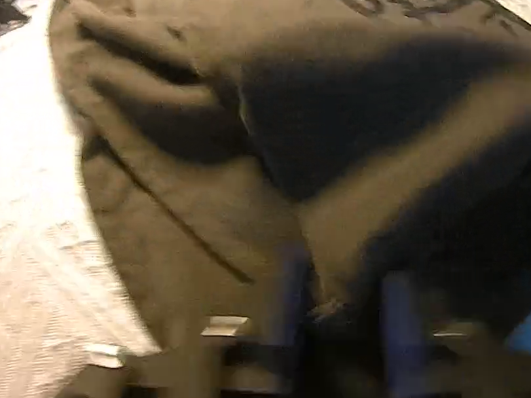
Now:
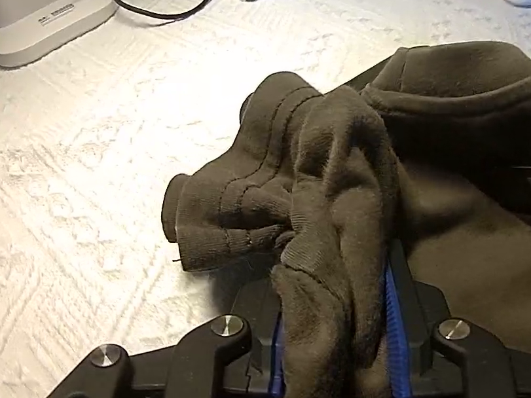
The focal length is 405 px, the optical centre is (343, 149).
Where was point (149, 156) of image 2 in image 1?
hidden
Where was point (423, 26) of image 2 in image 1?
out of view
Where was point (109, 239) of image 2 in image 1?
hidden
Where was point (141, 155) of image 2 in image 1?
hidden
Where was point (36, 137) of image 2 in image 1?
hidden
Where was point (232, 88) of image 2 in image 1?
out of view
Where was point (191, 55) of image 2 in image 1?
out of view
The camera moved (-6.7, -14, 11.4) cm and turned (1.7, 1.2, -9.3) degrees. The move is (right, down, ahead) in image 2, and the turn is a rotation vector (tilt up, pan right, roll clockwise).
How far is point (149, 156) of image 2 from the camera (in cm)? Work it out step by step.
Match in image 1: hidden, so can't triangulate
Depth by eye: about 16.2 cm
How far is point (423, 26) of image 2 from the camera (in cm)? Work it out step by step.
Match in image 1: out of view, so can't triangulate
Depth by eye: about 26.7 cm
